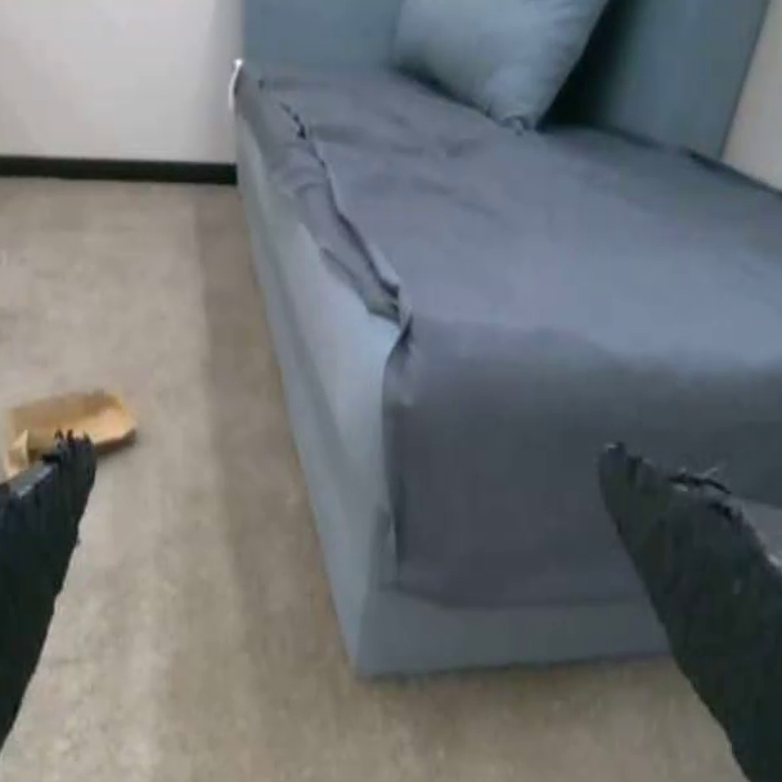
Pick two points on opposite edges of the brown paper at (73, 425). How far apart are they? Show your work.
True size ≈ 16.8 cm
Endpoints: (7, 442), (128, 412)
Size in pixels = √((128 − 7)² + (442 − 412)²) = 125 px
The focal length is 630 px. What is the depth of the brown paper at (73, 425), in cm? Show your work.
Depth = focal length × true size / size in pixels = 630 × 16.8 / 125 = 84.7 cm
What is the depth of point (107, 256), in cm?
142.4
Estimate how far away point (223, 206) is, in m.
1.75
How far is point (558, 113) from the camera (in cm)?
123.3
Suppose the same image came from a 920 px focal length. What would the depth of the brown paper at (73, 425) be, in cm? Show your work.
Depth = focal length × true size / size in pixels = 920 × 16.8 / 125 = 123.6 cm
